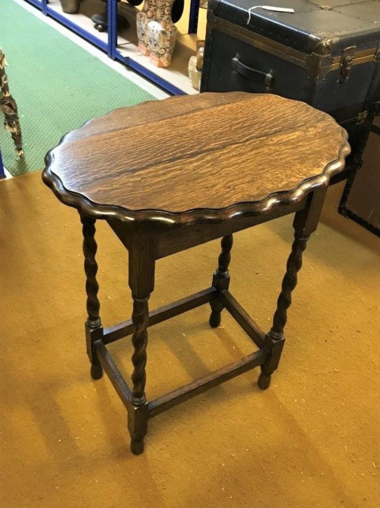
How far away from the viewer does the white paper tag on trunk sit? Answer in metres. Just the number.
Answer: 2.76
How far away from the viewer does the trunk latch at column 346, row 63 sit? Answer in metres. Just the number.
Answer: 2.66
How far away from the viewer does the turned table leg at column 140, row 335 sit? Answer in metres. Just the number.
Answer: 1.76
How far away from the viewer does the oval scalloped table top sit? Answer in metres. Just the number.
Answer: 1.73
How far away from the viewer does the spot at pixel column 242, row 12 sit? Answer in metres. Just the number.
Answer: 2.76
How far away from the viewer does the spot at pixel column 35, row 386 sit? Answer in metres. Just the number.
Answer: 2.17
